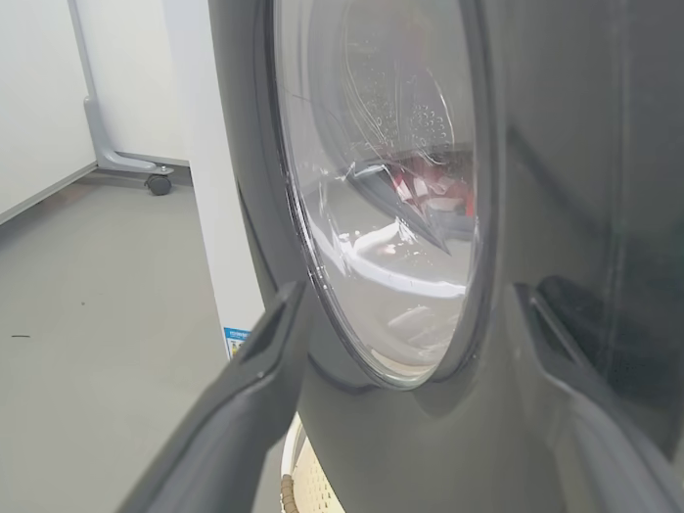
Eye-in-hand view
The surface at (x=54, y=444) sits 66.1 cm from the camera.
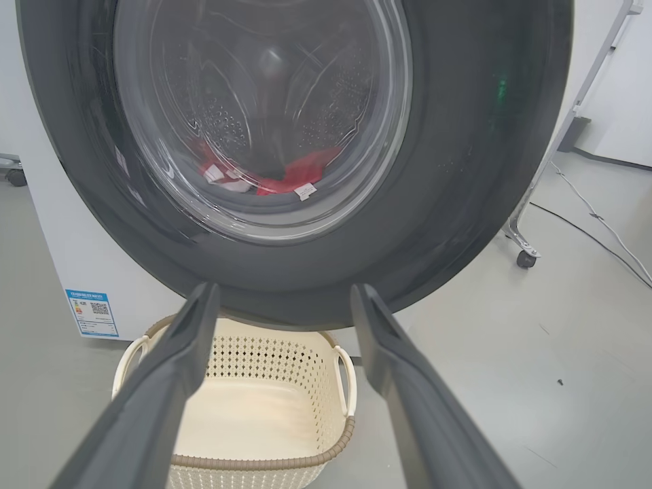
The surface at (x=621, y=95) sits 266.4 cm from the camera.
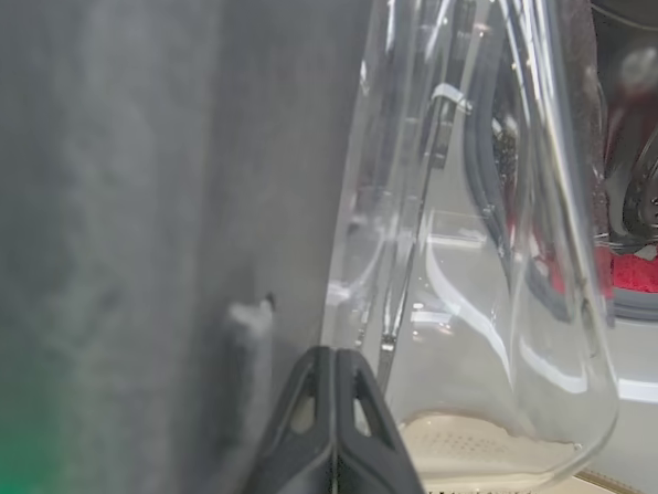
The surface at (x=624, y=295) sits 47.7 cm from the camera.
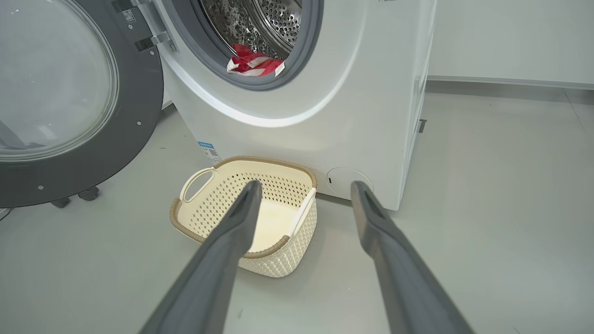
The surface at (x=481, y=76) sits 74.1 cm from the camera.
